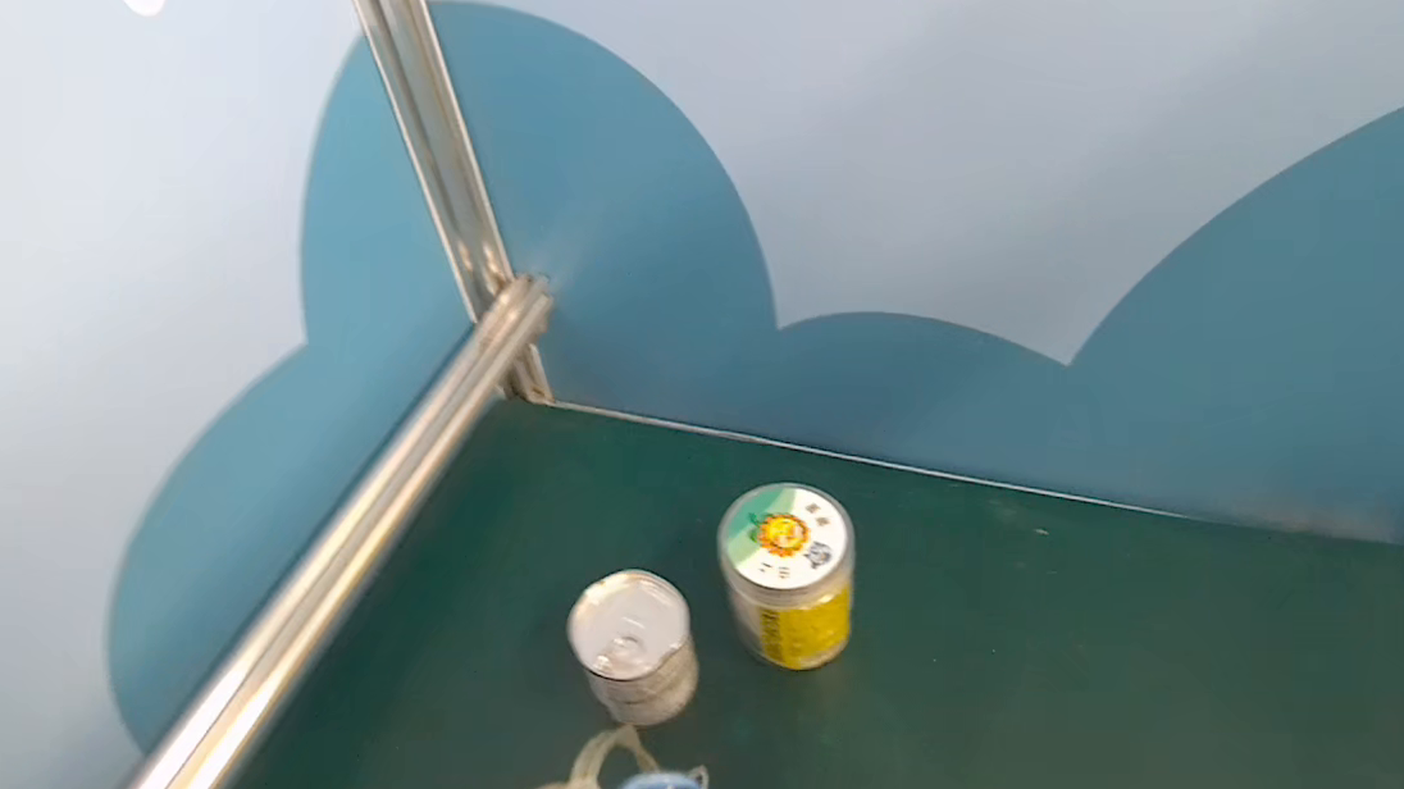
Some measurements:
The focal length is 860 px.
<question>From this photo, how wide is the silver can @ (630, 638)? (in mm) Just the number.</question>
<answer>69</answer>
<question>Not the pixel distance, the real one: how far is the silver can @ (630, 638) from the yellow label @ (801, 633)? (in mm) Just the number.</question>
<answer>108</answer>
